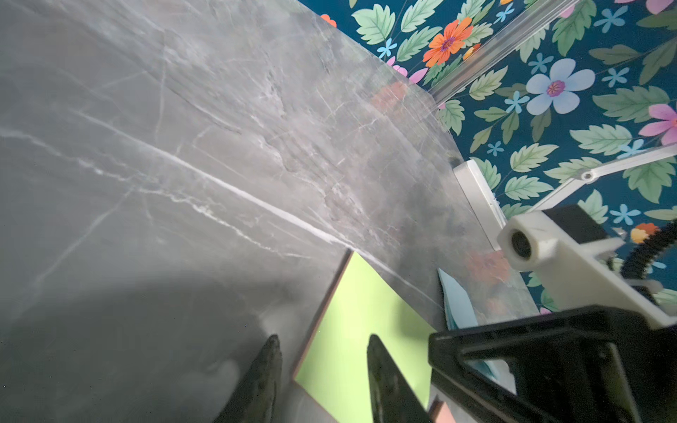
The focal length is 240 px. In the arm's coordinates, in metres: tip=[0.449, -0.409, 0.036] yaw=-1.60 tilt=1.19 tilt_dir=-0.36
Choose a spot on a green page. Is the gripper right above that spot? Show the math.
Green page: pixel (365, 310)
Where the gripper would land: (306, 350)
Gap right in the image: about 0.038 m
Gap up in the image: about 0.022 m
Image right, in the arm's axes = (cos(yaw), sin(yaw)) = (cos(-1.60), sin(-1.60)) = (-0.029, -1.000)
Image up, in the arm's axes = (-sin(yaw), cos(yaw)) = (1.000, -0.029)
Move = gap right * image right + gap up * image up = 0.038 * (-0.029, -1.000) + 0.022 * (1.000, -0.029) = (0.021, -0.039) m
New position = tip + move = (0.449, -0.409) + (0.021, -0.039) = (0.470, -0.448) m
Length of the move = sqrt(0.021^2 + (-0.039)^2) = 0.044 m
Lined up (within 0.02 m)? 0.044 >= 0.02, so no
